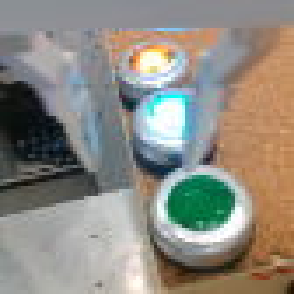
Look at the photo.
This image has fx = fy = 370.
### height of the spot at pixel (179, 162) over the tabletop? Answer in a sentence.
It's 21 mm up.

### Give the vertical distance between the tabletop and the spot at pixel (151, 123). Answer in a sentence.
It's 43 mm up.

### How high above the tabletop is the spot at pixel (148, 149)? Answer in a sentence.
It's 30 mm up.

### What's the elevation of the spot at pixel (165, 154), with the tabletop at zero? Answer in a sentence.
It's 29 mm up.

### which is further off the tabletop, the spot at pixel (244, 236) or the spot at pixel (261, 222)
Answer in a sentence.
It's the spot at pixel (244, 236).

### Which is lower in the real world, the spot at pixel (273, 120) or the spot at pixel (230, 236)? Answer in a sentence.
The spot at pixel (273, 120) is lower.

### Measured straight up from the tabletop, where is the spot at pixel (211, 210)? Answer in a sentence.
It's 39 mm up.

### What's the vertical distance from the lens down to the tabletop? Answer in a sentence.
It's 238 mm up.

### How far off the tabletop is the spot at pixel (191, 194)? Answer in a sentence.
It's 40 mm up.

